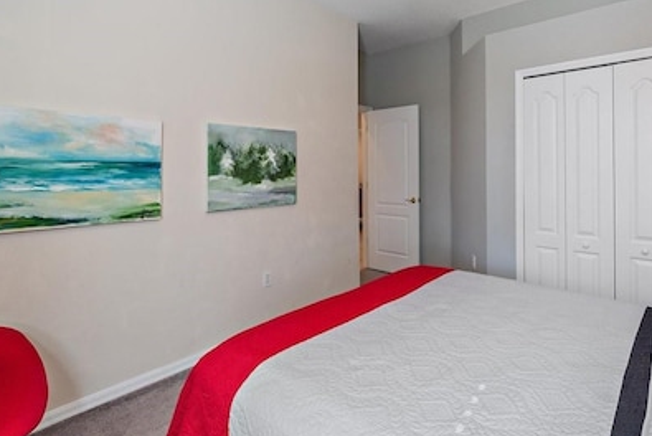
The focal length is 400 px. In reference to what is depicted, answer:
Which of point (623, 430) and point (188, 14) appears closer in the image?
point (623, 430)

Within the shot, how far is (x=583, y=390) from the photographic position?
3.62 ft

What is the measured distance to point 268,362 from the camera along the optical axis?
1.35 m

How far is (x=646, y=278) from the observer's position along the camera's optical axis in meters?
2.32

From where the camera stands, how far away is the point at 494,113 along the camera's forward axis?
3051 mm

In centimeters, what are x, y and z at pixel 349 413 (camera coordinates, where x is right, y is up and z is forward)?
(7, -48, 109)

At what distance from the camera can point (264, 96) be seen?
9.70 feet

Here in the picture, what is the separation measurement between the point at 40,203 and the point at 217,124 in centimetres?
104

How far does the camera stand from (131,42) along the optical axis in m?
2.31

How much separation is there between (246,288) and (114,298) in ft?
2.76

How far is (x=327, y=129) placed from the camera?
342cm

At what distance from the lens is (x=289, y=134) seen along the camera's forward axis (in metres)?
3.13

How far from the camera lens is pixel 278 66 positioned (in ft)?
9.87

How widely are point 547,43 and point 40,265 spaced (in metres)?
3.43

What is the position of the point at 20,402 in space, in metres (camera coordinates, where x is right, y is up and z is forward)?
(-1.03, -0.61, 1.62)

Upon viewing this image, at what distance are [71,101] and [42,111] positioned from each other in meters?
0.14

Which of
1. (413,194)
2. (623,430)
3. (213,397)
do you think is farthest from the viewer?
(413,194)

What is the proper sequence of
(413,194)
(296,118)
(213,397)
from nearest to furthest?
(213,397) < (296,118) < (413,194)

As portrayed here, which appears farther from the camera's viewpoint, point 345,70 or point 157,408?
point 345,70

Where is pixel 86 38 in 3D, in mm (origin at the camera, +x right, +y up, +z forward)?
(-1244, 965, 2168)

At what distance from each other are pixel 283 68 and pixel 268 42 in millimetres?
223

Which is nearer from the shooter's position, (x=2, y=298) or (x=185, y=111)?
(x=2, y=298)

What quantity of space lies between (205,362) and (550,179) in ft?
7.97
